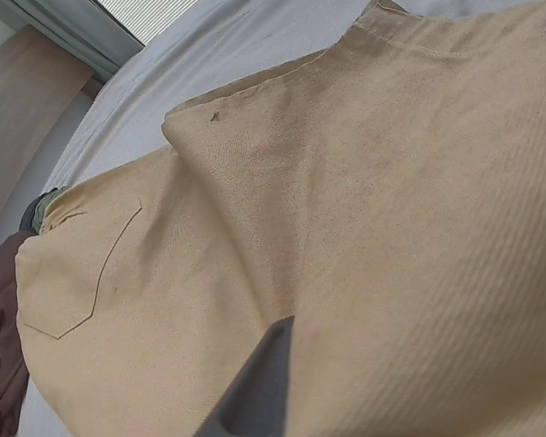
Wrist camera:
The depth of the point at column 67, row 48 is 1009 millimetres.
The distance between the lens and the point at column 228, row 18 is 417 millimetres.
In the comparison between the point at column 372, row 26 and the point at column 432, row 63, the closer to the camera is the point at column 432, row 63.
Of the point at column 73, row 111 and the point at column 309, row 136, the one nearer the lens is the point at column 309, row 136.
